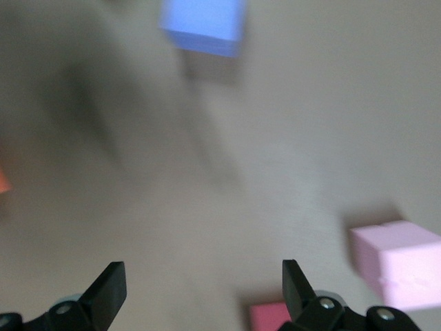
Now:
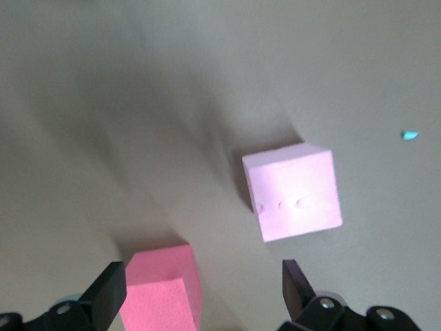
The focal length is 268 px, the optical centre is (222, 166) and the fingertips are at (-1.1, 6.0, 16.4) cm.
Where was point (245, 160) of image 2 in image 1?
[364, 235]
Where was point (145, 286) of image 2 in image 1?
out of view
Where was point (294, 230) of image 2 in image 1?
[413, 301]
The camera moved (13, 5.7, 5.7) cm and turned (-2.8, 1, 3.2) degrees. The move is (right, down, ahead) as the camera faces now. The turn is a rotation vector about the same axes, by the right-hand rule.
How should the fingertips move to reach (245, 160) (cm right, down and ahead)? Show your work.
Same point in image 1: (364, 235)
Lens distortion: small
Without the rotation = (364, 235) rotated by (2.8, -1, -3.2) degrees = (360, 213)
Shift in x = 360 - 245 = 115 px
Pixels from centre = 360 - 222 = 138 px
Depth = (focal length × move right - pixels from centre × move ahead) / shift = (268 × 13 - 138 × 5.7) / 115 = (3484 - 786.6) / 115 = 2697.4 / 115 = 23.5 cm
Right of the camera = (x - centre x) × depth / focal length = (245 - 222) × 23.5 / 268 = 2.0 cm
Down from the camera = (y - centre y) × depth / focal length = (160 - 166) × 23.5 / 268 = -0.5 cm
From the fingertips = (right, down, depth) - fingertips = (2.0, -0.5, 23.5) - (-1.1, 6.0, 16.4) = (3.1, -6.5, 7.1) cm
Is that point where the fingertips would close? no
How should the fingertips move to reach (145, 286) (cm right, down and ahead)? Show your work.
Same point in image 1: out of view, so can't triangulate
Estimated depth ≈ 21.5 cm
Right of the camera = (x - centre x) × depth / focal length = (145 - 222) × 21.5 / 268 = -6.2 cm
Down from the camera = (y - centre y) × depth / focal length = (286 - 166) × 21.5 / 268 = 9.6 cm
From the fingertips = (right, down, depth) - fingertips = (-6.2, 9.6, 21.5) - (-1.1, 6.0, 16.4) = (-5.1, 3.6, 5.1) cm
Is that point where the fingertips would close? no
